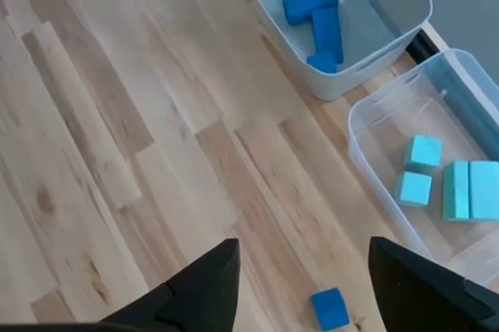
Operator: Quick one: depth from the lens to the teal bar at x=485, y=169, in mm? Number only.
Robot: 357
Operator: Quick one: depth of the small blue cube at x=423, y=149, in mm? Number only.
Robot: 364
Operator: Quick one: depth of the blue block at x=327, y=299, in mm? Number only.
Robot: 371
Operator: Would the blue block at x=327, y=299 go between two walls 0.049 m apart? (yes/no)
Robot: yes
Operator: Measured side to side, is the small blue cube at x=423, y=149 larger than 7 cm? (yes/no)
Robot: no
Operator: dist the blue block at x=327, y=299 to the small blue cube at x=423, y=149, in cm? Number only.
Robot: 19.0
